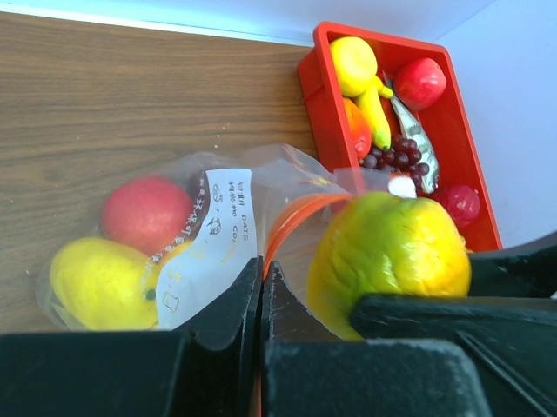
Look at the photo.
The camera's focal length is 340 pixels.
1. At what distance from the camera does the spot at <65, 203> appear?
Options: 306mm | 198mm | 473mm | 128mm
306mm
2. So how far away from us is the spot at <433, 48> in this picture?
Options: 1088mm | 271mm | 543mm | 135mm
543mm
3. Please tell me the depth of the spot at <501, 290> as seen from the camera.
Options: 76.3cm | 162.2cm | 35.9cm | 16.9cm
16.9cm
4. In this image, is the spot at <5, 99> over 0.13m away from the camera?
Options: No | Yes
Yes
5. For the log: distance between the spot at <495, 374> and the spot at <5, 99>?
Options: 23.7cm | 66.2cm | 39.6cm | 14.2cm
39.6cm
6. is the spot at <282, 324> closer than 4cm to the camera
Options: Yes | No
No
